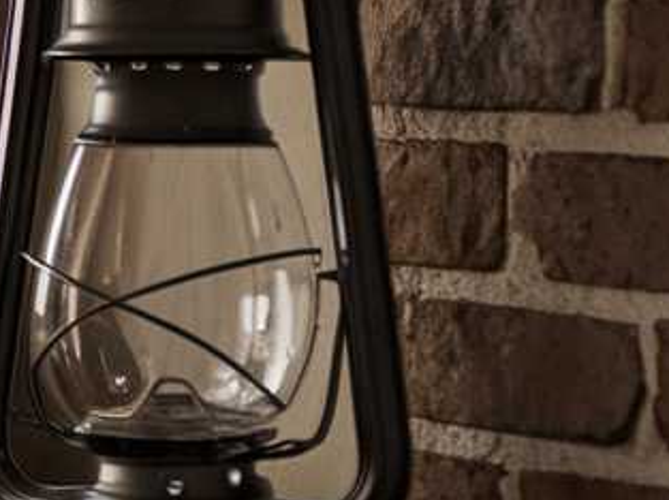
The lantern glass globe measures 0.1 metres across.
